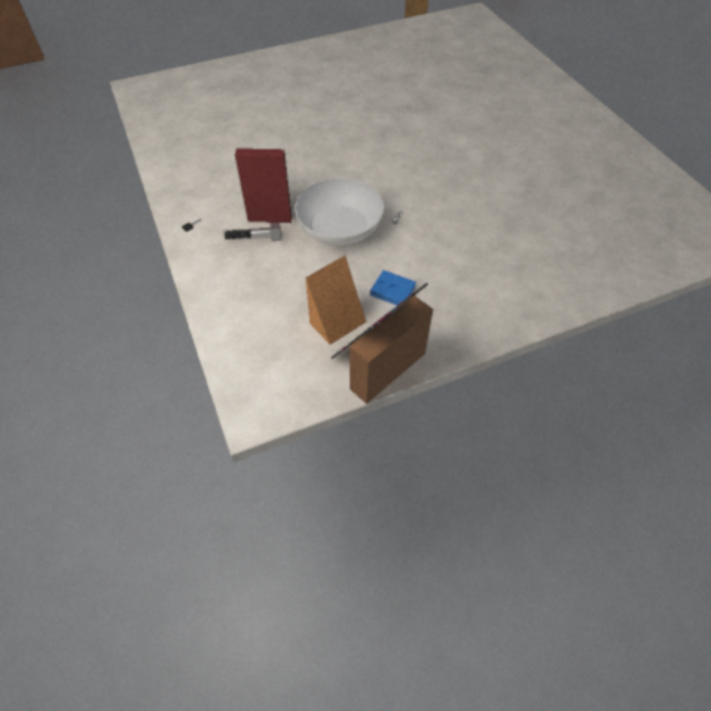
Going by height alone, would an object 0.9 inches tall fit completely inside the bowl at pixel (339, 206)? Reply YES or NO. YES.
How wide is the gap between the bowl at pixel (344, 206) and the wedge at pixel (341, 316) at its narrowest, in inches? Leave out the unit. 4.5
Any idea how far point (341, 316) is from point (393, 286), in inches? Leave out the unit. 5.1
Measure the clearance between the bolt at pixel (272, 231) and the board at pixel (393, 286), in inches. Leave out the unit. 8.3
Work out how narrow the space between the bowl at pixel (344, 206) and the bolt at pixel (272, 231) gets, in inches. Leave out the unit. 1.4
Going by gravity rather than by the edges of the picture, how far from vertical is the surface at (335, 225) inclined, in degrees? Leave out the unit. 90
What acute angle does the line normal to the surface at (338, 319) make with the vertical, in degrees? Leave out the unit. 64
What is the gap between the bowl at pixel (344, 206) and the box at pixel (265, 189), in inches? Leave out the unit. 0.5
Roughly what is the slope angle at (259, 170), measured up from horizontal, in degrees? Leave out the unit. 90
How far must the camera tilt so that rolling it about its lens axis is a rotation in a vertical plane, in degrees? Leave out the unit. 55
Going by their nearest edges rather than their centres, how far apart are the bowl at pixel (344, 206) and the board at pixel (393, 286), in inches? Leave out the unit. 3.0
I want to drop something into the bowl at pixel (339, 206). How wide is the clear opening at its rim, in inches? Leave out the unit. 6.6
